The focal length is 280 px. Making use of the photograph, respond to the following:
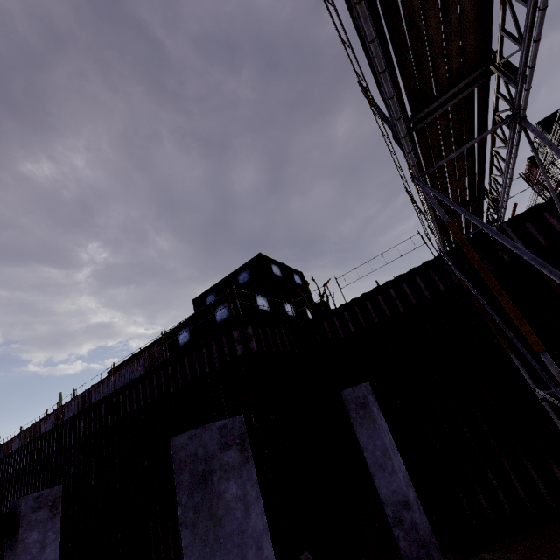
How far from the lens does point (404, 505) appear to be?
5.95 m

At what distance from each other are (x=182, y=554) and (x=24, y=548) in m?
5.49

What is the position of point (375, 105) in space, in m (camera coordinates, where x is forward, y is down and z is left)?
(4.71, -2.94, -1.61)

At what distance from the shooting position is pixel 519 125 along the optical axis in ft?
13.6

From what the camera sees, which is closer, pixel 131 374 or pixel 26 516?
pixel 26 516

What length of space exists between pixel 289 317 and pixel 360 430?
28.4 ft

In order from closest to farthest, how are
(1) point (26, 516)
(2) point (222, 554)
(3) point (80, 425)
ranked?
(2) point (222, 554)
(1) point (26, 516)
(3) point (80, 425)

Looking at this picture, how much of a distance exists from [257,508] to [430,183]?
21.0 ft

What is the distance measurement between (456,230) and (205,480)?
4.60 m

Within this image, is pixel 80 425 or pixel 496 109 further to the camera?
pixel 80 425

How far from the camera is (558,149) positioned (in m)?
3.73

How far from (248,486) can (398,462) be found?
197 inches

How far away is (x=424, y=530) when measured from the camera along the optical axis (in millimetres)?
5816

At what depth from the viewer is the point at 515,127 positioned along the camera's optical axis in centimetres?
431

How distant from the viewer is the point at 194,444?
300 cm

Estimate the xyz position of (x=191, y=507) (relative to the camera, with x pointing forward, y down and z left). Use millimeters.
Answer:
(2850, 2311, 904)

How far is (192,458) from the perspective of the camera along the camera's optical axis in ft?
9.78

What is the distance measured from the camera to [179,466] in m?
3.05

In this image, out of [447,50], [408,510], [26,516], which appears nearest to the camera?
[447,50]

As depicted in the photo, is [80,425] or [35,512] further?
[80,425]

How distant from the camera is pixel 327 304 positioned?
14.1 m

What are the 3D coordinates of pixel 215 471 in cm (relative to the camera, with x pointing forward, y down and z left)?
(282, 193, 65)

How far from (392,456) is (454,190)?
20.6 feet
